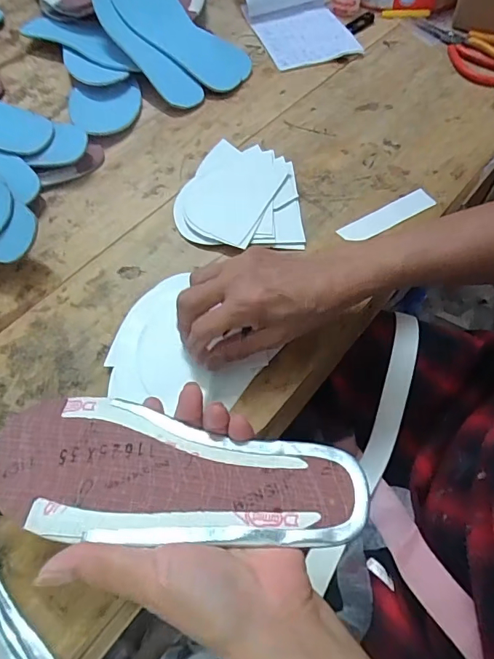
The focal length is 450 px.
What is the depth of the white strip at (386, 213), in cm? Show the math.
Endpoints: (343, 239), (429, 196)
Actual span: about 10.3 cm
Span in pixels = sqrt((429 - 343)^2 + (239 - 196)^2) = 96 px
Depth = focal length * actual span / span in pixels = 450 * 10.3 / 96 = 48.3 cm
